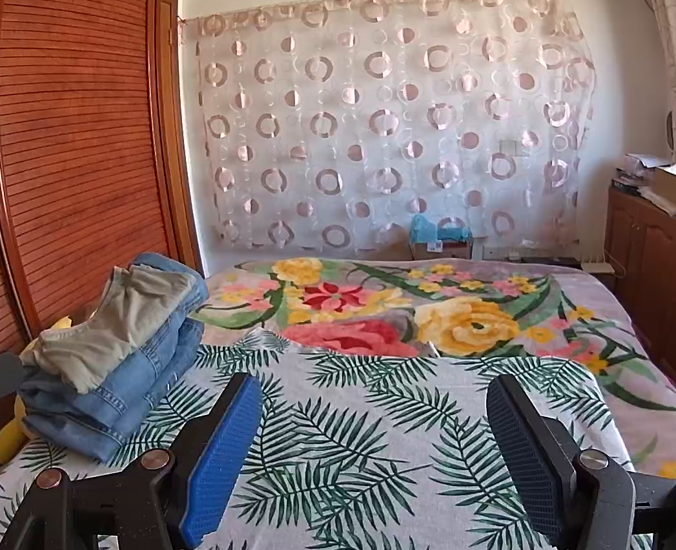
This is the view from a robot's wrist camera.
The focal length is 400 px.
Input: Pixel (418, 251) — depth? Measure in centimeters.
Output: 204.7 centimeters, roughly.
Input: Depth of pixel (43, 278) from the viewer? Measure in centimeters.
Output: The camera is 87.6 centimeters from pixel (43, 278).
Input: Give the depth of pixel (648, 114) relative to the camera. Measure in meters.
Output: Depth: 1.594 meters.
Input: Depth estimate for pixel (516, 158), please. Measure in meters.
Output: Estimated at 1.880 meters.
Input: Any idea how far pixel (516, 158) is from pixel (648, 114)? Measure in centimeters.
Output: 86.0 centimeters or so.
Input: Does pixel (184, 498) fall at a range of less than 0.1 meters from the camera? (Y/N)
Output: Y
